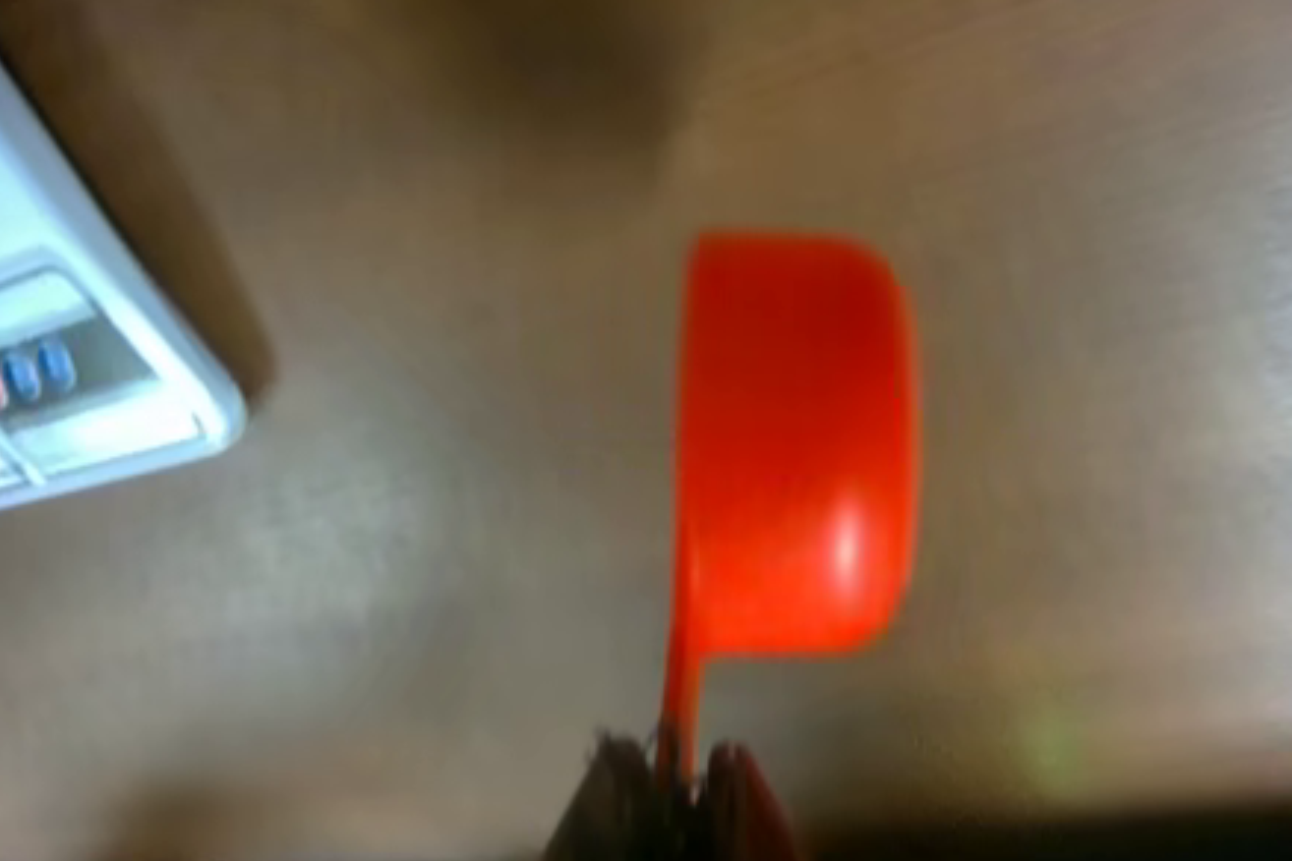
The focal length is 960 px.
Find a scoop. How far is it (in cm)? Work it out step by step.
Position in the image: (794, 532)
Edges: (676, 504), (912, 518)
Apparent size = √((912 − 676)² + (518 − 504)²) = 236 px
Actual size ≈ 2.5 cm
Distance from the camera = focal length × actual size ÷ apparent size = 960 × 2.5 ÷ 236 = 10.2 cm
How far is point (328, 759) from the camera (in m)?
0.357
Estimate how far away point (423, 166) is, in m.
0.213
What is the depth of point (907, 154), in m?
0.188
